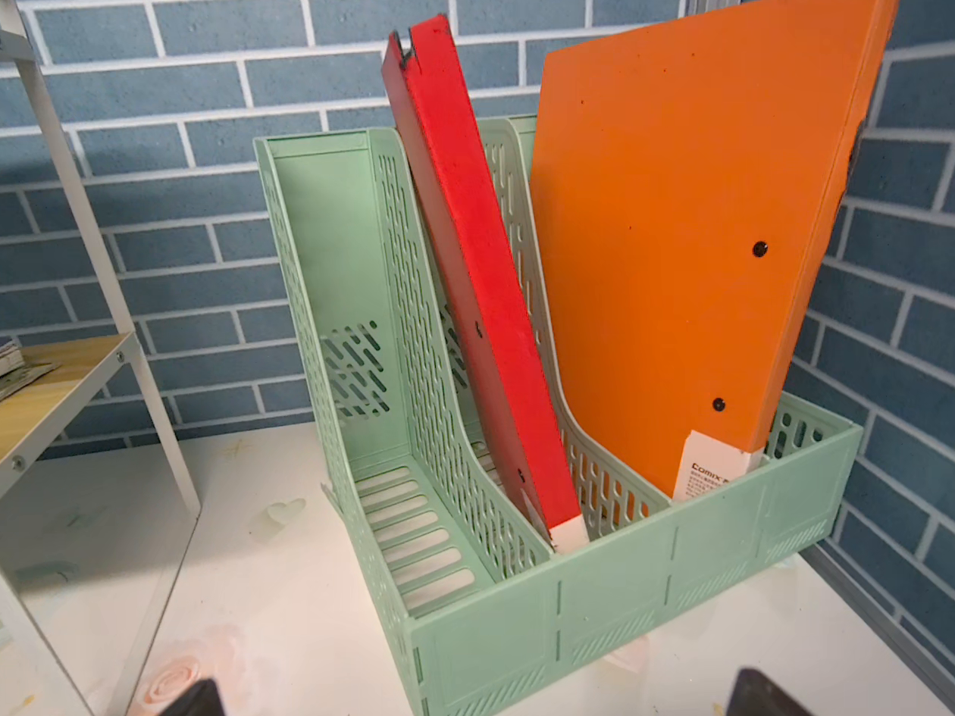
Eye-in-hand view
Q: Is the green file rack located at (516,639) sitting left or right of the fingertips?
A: Right.
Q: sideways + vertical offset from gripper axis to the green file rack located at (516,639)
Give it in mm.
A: Right: 27 mm, then down: 136 mm.
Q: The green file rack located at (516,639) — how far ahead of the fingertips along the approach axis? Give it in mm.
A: 127 mm.
